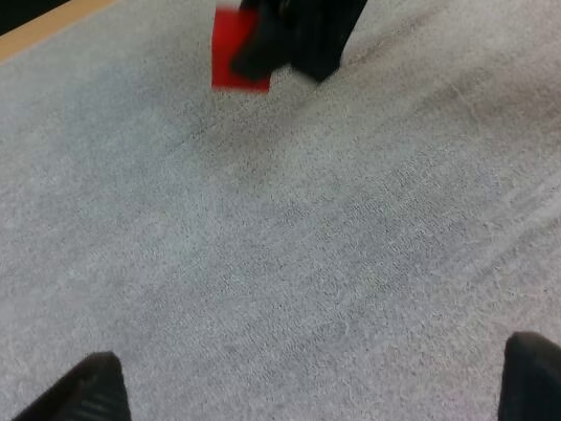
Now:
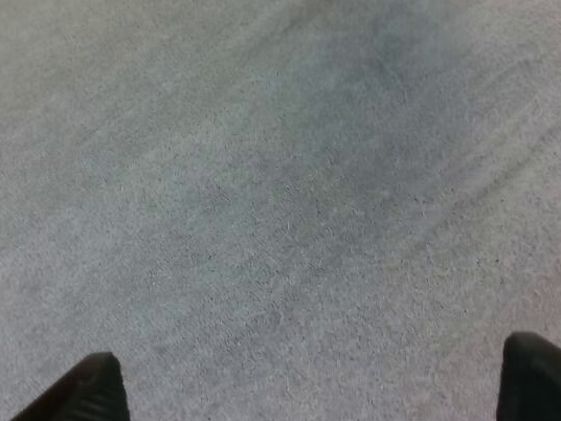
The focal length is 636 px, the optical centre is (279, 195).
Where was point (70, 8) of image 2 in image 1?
[164, 31]
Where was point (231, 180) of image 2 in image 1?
[305, 196]
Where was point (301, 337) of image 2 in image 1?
[365, 349]
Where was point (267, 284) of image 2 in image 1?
[334, 296]
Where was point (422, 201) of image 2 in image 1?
[491, 227]
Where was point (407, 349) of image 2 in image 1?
[470, 369]
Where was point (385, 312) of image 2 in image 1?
[449, 332]
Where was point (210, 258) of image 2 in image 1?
[281, 267]
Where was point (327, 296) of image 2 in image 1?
[392, 312]
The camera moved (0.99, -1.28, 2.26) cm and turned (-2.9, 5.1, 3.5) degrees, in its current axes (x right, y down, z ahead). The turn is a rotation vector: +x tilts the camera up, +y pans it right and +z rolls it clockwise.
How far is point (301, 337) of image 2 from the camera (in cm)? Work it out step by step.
Match in image 1: (365, 349)
Lens distortion: small
Corrected for the turn = (365, 349) rotated by (2.9, -5.1, -3.5) degrees = (315, 310)
Shift in y = 310 - 337 = -27 px
Pixels from centre = 310 - 195 = 115 px
Depth = (focal length * move down - pixels from centre * move ahead) / shift = (636 * (-1.28) - 115 * 2.26) / (-27) = (-814.08 - 259.9) / (-27) = -1073.98 / (-27) = 39.8 cm
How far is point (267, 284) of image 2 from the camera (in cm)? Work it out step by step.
Match in image 1: (334, 296)
Lens distortion: small
Corrected for the turn = (334, 296) rotated by (2.9, -5.1, -3.5) degrees = (282, 261)
Shift in y = 261 - 284 = -23 px
Pixels from centre = 261 - 195 = 66 px
Depth = (focal length * move down - pixels from centre * move ahead) / shift = (636 * (-1.28) - 66 * 2.26) / (-23) = (-814.08 - 149.16) / (-23) = -963.24 / (-23) = 41.9 cm
